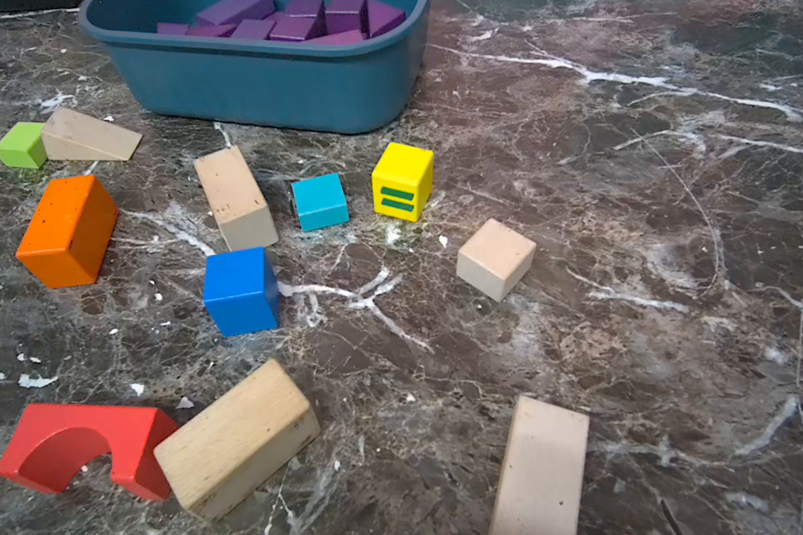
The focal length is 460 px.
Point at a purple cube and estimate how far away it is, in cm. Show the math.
Pixel: (249, 4)
Opposite edges: (199, 12), (272, 0)
Size in the image = √((272 - 199)² + (12 - 0)²) = 74 px
Real size ≈ 6.2 cm
Distance from the camera = focal length · real size / size in the image = 460 · 6.2 / 74 = 38.5 cm
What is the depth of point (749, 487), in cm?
18.7
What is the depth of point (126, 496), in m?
0.205
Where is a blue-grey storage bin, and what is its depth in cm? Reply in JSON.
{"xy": [339, 88], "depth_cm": 29.2}
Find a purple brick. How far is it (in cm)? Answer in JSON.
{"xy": [379, 15], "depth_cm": 35.2}
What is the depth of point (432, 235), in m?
0.274
